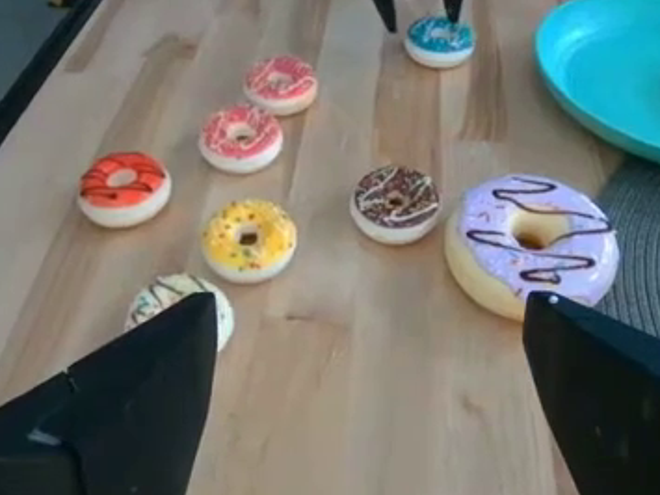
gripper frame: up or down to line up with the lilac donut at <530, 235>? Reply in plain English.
It's down in the gripper's frame.
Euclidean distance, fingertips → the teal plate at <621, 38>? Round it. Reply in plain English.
Roughly 43cm.
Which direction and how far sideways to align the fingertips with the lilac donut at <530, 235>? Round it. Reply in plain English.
Maybe 9cm right.
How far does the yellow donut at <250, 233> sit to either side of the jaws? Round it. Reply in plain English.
About 5cm left, I think.
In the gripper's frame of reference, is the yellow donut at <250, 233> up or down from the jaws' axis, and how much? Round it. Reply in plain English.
It's 6cm down.
